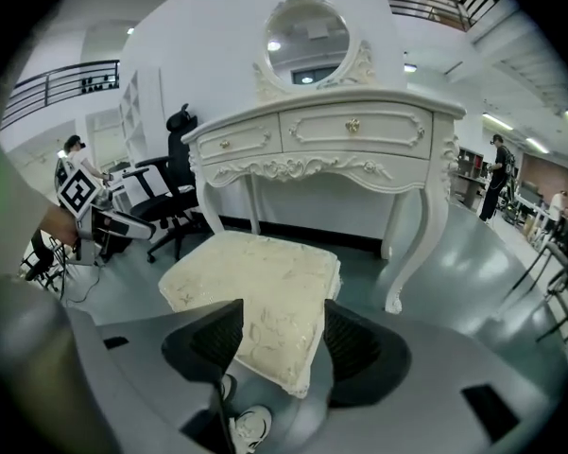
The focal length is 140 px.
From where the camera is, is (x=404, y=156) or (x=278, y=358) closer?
(x=278, y=358)

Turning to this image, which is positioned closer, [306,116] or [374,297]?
[306,116]

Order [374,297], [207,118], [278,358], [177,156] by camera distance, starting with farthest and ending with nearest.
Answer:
[177,156], [207,118], [374,297], [278,358]

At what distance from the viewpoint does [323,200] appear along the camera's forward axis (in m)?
0.847

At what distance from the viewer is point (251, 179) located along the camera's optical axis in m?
0.947

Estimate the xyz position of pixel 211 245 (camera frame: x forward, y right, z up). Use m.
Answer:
(0.344, -0.188, -0.047)

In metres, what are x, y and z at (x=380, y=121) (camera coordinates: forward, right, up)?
(0.240, 0.213, 0.236)

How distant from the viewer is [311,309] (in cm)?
18.7

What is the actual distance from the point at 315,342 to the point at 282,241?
21.8 cm

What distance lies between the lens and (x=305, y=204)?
2.997 ft

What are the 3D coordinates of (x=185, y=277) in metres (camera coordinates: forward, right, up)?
(0.253, -0.204, -0.104)

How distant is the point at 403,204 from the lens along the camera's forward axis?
1.909ft

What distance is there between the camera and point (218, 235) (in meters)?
0.383

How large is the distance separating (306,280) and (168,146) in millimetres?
1584

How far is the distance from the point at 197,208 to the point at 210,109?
0.869 metres

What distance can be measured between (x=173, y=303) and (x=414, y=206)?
103.4cm

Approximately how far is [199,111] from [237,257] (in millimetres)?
1242

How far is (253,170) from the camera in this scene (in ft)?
1.522

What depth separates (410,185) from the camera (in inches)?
10.86

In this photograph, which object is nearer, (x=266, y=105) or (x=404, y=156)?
(x=404, y=156)

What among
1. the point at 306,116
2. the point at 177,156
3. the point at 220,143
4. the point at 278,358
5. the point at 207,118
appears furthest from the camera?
the point at 177,156

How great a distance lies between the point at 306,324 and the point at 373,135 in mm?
395

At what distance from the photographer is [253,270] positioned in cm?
25.8
